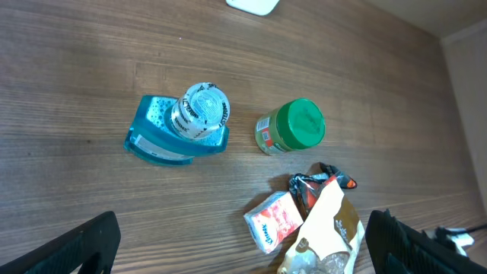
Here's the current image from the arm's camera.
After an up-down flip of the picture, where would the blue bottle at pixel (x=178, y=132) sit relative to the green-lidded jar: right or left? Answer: left
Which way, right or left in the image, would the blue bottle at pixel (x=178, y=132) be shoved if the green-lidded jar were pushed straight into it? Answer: left
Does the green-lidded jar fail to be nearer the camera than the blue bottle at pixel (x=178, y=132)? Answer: yes
